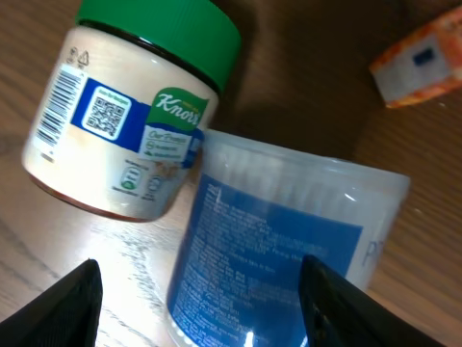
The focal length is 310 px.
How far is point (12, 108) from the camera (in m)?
0.171
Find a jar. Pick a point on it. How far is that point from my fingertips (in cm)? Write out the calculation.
Where the fingertips would meet: pixel (194, 287), depth: about 9.5 cm
Jar: pixel (147, 56), depth: about 10.4 cm
Forward = object depth - fingertip depth = 10.4 - 9.5 = 0.9 cm
Right of the fingertips: about -1.6 cm
Down from the fingertips: about -7.3 cm
Total distance = sqrt(forward^2 + right^2 + down^2) = sqrt(0.9^2 + (-1.6)^2 + (-7.3)^2) = 7.5 cm
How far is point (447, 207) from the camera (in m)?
0.171
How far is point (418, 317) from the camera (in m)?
0.176
